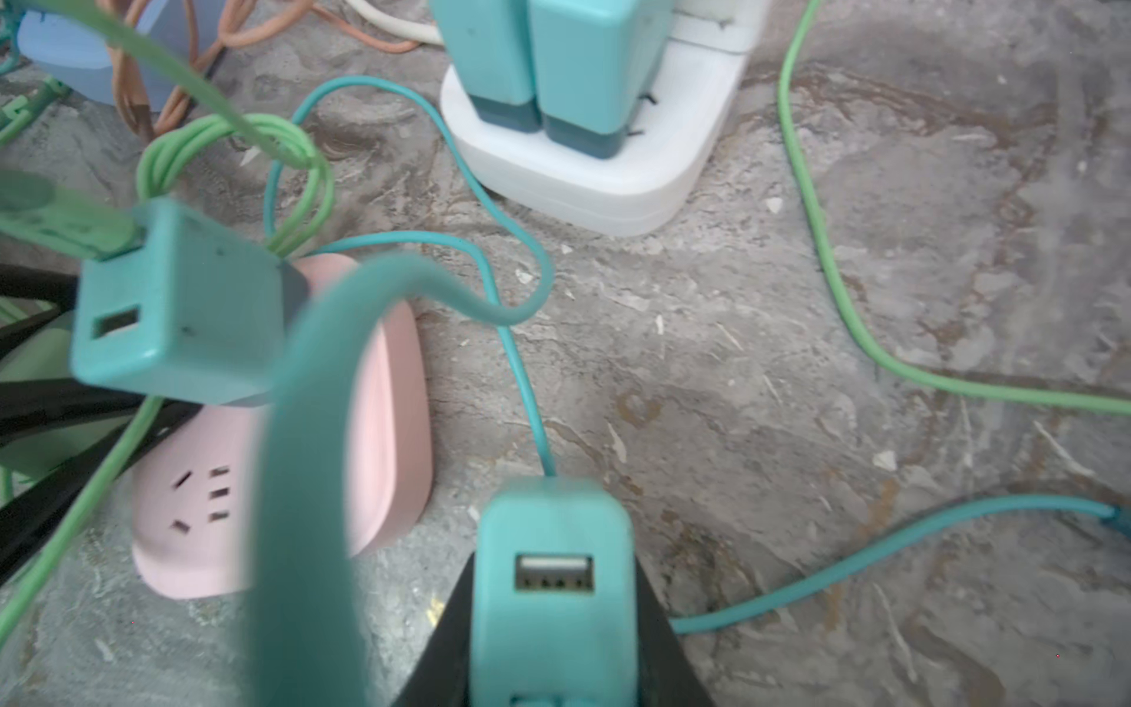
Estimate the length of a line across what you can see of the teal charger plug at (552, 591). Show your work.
Real span ≈ 2.5 cm
Edges: (472, 591), (636, 591)
Span in pixels = 636 − 472 = 164 px
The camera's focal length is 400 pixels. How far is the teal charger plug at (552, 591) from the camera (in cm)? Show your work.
Distance = focal length × real span ÷ span in pixels = 400 × 2.5 ÷ 164 = 6.1 cm
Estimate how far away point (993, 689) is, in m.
0.105
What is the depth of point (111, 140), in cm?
22.0
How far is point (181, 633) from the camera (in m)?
0.150
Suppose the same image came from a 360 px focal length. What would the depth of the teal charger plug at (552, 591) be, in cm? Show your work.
Distance = focal length × real span ÷ span in pixels = 360 × 2.5 ÷ 164 = 5.5 cm
